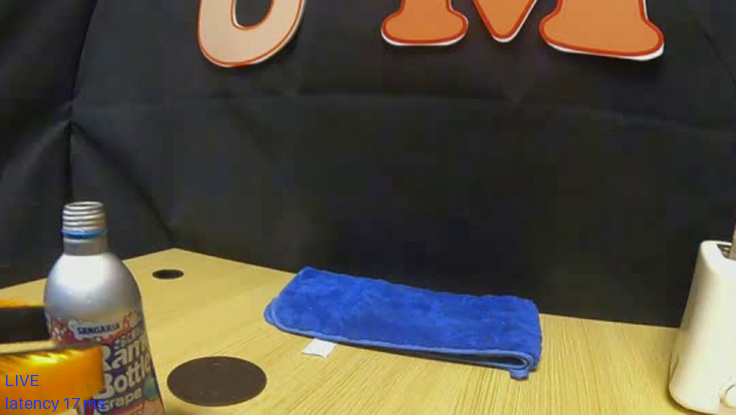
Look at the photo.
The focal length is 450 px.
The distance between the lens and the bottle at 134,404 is 21.7 cm.
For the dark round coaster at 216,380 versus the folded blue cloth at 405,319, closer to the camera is the dark round coaster.
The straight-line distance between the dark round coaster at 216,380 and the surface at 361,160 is 39.4 cm.
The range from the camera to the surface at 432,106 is 56.7 cm.
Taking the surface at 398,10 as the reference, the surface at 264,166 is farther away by 15.1 cm.
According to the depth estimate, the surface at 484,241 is 57.5 cm from the camera.
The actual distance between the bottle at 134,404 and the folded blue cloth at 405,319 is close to 35.5 cm.
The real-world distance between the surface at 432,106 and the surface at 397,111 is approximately 5.2 cm.
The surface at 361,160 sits 63.3 cm from the camera.
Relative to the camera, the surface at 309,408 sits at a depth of 33.8 cm.
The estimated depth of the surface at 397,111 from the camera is 59.2 cm.
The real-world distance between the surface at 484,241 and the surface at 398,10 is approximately 38.8 cm.
